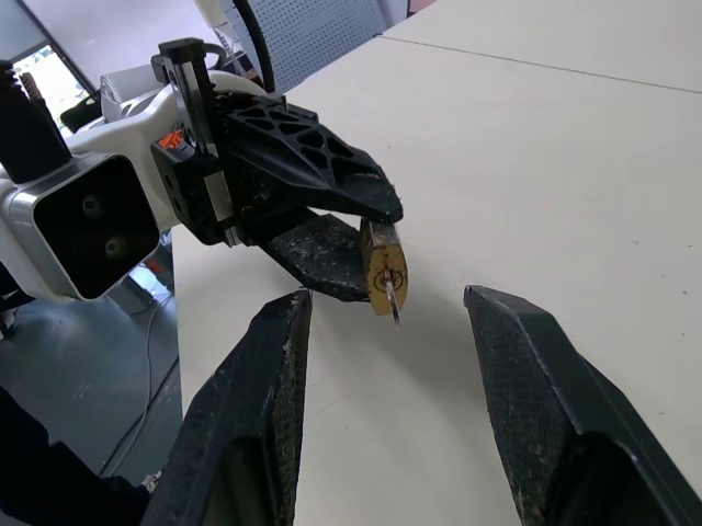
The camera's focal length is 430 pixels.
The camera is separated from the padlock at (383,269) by 12.1 cm.
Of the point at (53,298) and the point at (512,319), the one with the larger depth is the point at (53,298).
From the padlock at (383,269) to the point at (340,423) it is 11.4 cm.
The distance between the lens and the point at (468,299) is 10.8 cm.
